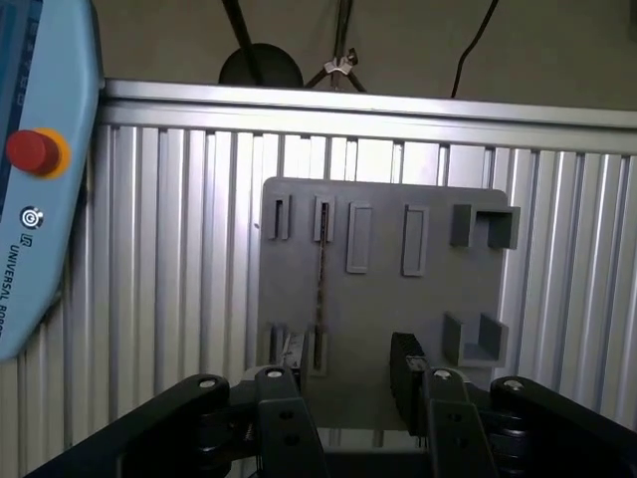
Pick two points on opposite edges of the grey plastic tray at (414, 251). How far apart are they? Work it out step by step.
Actual span ≈ 21.4 cm
Edges: (379, 428), (391, 184)
Span in pixels = √((391 − 379)² + (428 − 184)²) = 244 px
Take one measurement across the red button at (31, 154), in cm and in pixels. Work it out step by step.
Actual span ≈ 2.8 cm
Edges: (26, 172), (39, 134)
Span in pixels = √((39 − 26)² + (172 − 134)²) = 40 px
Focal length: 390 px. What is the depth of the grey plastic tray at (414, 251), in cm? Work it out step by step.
Depth = focal length × actual span ÷ span in pixels = 390 × 21.4 ÷ 244 = 34.2 cm
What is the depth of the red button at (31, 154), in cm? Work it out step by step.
Depth = focal length × actual span ÷ span in pixels = 390 × 2.8 ÷ 40 = 27.3 cm
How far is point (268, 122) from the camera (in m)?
0.328
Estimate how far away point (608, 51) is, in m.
1.082
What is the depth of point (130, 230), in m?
0.333
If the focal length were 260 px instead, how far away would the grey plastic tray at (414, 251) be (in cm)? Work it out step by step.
Depth = focal length × actual span ÷ span in pixels = 260 × 21.4 ÷ 244 = 22.8 cm
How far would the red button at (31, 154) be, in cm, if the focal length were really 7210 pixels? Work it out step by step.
Depth = focal length × actual span ÷ span in pixels = 7210 × 2.8 ÷ 40 = 504.7 cm
